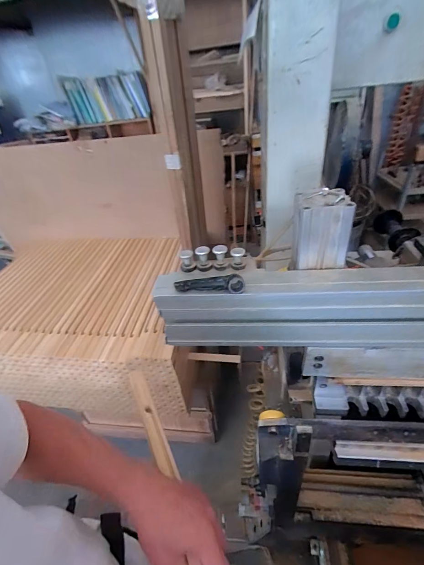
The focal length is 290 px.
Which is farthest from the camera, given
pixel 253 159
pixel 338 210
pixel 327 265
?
pixel 253 159

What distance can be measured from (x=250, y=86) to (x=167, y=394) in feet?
7.880

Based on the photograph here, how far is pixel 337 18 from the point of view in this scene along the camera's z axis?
1.642ft

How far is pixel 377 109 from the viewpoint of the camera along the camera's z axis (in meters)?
2.147

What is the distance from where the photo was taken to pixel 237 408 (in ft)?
4.976

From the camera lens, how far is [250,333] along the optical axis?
0.408 metres

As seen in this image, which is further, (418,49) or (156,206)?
(156,206)

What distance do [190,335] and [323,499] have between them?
69.6 cm

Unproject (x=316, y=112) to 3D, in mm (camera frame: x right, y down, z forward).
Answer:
(202, -330, 559)

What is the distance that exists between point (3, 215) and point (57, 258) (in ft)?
1.689

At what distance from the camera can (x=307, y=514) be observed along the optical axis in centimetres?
78.0

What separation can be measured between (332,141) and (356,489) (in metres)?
1.982

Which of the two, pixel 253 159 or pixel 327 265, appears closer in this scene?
pixel 327 265

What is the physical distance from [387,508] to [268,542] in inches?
17.52

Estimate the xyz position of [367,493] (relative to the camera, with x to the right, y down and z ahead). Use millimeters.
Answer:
(418, 565, 764)

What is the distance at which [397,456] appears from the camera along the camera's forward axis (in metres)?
0.566

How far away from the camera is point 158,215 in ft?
4.305

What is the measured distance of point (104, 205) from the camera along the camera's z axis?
135.0 centimetres

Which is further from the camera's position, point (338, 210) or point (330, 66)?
point (330, 66)

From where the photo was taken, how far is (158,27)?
0.730m

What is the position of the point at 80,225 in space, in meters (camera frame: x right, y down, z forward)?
(-0.672, -0.291, 1.474)

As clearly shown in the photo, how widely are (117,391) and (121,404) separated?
81 millimetres

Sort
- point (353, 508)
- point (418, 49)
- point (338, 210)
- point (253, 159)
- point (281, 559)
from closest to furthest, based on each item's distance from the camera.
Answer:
point (338, 210), point (418, 49), point (353, 508), point (281, 559), point (253, 159)
